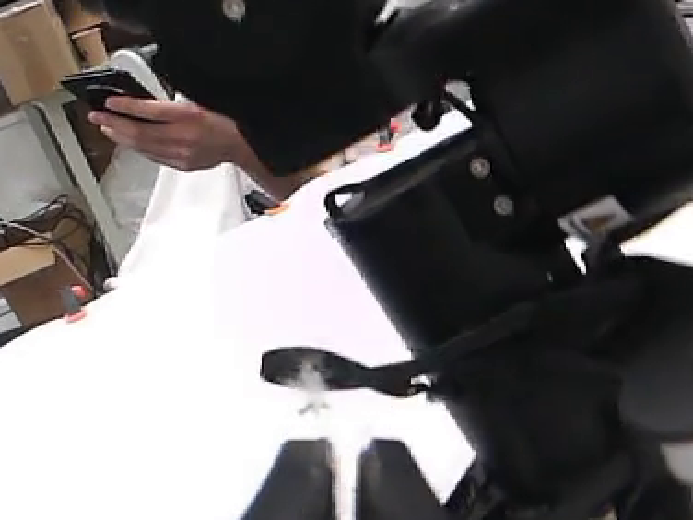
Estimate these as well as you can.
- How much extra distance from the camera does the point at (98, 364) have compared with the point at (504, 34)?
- approx. 449 mm
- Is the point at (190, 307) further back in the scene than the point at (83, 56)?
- no
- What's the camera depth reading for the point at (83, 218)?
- approx. 2518 mm
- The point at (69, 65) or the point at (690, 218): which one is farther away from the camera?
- the point at (69, 65)
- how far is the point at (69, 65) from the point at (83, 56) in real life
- approx. 146 mm
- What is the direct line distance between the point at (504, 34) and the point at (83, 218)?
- approx. 2441 mm
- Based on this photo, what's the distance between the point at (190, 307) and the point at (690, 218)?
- approx. 363 mm
